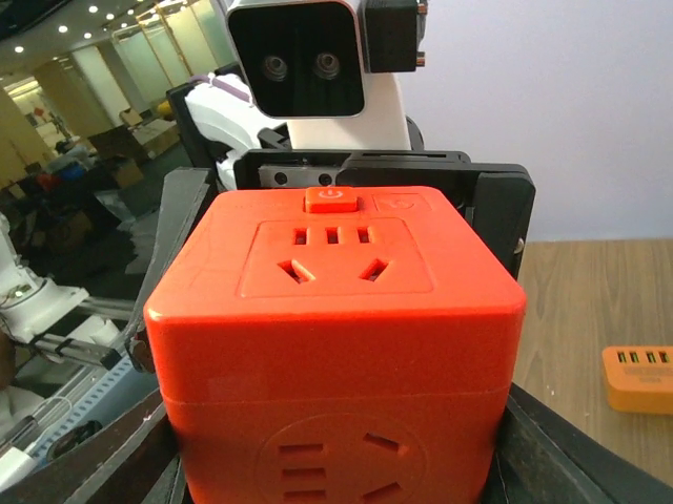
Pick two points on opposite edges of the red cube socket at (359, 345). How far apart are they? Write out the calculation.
True size ≈ 6.1 cm
Edge pixels: (151, 345), (516, 345)
Apparent size = 516 - 151 = 365 px
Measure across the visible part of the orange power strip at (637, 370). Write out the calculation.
True size ≈ 5.7 cm
Edge pixels: (637, 347), (637, 412)
Apparent size = 412 - 347 = 65 px
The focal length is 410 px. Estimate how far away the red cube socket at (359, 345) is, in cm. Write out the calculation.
Depth = focal length · true size / apparent size = 410 · 6.1 / 365 = 6.9 cm
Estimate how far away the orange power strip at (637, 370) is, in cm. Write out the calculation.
Depth = focal length · true size / apparent size = 410 · 5.7 / 65 = 36.0 cm
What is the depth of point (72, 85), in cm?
372.0
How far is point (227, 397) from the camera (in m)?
0.071
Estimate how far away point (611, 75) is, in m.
0.486
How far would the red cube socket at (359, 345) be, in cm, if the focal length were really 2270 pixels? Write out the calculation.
Depth = focal length · true size / apparent size = 2270 · 6.1 / 365 = 37.9 cm
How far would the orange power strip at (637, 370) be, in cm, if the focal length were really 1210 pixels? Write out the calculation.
Depth = focal length · true size / apparent size = 1210 · 5.7 / 65 = 106.1 cm
